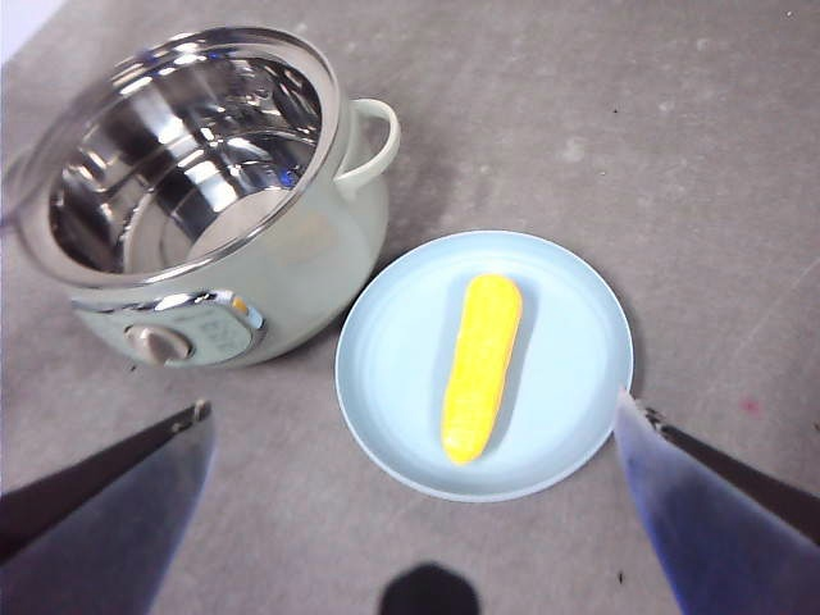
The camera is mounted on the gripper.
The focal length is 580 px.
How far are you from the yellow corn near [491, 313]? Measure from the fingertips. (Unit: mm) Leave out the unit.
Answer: 254
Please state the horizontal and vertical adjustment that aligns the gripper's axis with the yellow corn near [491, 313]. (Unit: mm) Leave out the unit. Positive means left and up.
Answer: -48, -71
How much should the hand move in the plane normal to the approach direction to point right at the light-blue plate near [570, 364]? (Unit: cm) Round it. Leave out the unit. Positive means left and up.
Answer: -10, -11
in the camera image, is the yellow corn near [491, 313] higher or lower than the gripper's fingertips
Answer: higher
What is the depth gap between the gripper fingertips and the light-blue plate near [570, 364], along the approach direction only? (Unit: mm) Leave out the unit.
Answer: 235
